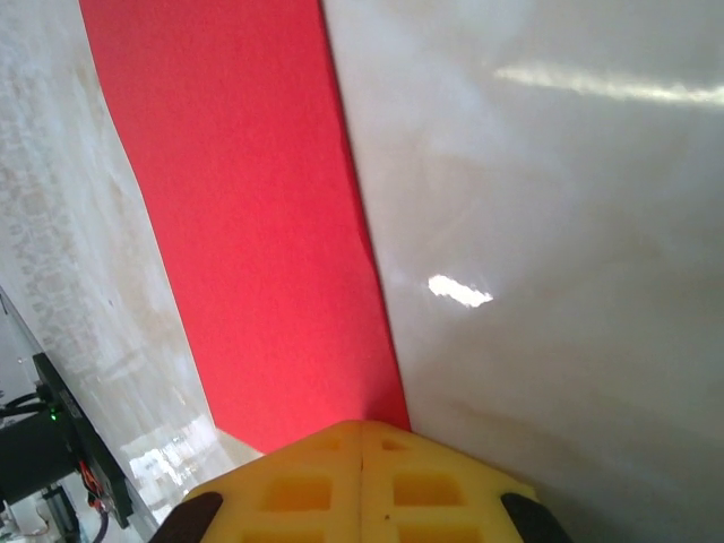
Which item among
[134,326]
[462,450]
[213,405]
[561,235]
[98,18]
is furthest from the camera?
[134,326]

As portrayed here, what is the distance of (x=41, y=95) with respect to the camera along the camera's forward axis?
0.18m

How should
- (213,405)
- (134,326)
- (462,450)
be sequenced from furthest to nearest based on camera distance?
(134,326)
(213,405)
(462,450)

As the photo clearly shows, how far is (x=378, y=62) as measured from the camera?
0.06m

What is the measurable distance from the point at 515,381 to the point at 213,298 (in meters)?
0.09

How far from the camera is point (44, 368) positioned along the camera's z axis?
15.97 inches

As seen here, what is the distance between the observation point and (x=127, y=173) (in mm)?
139

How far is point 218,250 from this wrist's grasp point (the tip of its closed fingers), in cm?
5.9

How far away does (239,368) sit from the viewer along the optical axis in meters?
0.13

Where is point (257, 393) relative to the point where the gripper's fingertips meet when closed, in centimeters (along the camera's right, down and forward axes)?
(-3.0, -0.3, 2.9)

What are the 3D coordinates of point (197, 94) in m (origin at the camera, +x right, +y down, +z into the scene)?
(-0.036, -0.040, 0.097)

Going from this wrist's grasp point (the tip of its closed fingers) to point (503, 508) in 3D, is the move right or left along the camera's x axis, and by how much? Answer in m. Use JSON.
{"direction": "right", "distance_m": 0.018}

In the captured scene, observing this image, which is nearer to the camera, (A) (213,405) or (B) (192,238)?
(B) (192,238)

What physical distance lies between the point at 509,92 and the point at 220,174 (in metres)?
0.07

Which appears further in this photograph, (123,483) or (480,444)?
(123,483)

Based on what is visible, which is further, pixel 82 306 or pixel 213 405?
pixel 82 306

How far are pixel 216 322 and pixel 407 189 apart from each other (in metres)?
0.08

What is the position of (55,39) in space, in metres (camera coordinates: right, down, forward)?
(-0.102, -0.079, 0.147)

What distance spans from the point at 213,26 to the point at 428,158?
5.5 centimetres

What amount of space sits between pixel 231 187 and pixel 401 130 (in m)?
0.05

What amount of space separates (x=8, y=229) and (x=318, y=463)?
0.39 metres

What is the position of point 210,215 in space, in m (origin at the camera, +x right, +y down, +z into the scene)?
(-0.037, -0.015, 0.110)

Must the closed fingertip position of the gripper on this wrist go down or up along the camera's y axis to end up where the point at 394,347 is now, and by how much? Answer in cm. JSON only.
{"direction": "up", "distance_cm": 2.3}

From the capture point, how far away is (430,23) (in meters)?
0.06

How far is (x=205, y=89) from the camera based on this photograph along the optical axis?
94 mm

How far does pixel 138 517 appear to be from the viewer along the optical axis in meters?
0.34

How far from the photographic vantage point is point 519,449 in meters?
0.07
